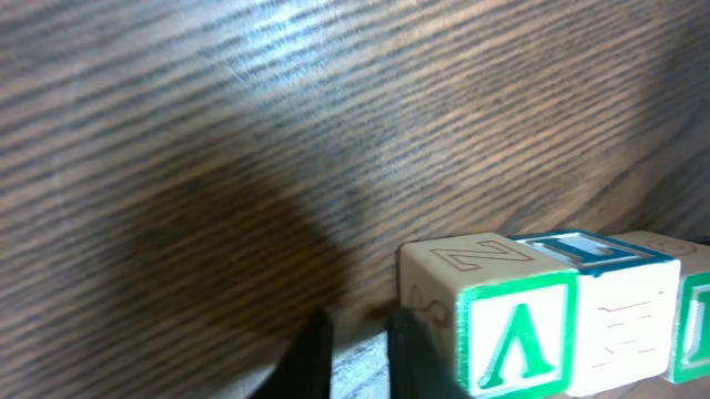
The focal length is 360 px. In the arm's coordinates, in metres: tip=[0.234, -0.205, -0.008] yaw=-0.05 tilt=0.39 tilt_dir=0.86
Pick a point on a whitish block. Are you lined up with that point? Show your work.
Whitish block: pixel (689, 366)
Going straight down, the gripper lands at: (349, 320)
Gap right in the image ≈ 0.083 m
Gap up in the image ≈ -0.008 m
Image right, in the arm's axes = (cos(yaw), sin(yaw)) = (cos(-0.05), sin(-0.05)) = (0.999, -0.050)
Image up, in the arm's axes = (-sin(yaw), cos(yaw)) = (0.050, 0.999)
Move = gap right × image right + gap up × image up = 0.083 × (0.999, -0.050) + (-0.008) × (0.050, 0.999) = (0.083, -0.012) m
Target = tip + move = (0.234, -0.205) + (0.083, -0.012) = (0.317, -0.217) m
Distance to move = √(0.083² + (-0.012)²) = 0.084 m
Lined up (within 0.02 m)? 0.084 ≥ 0.02, so no
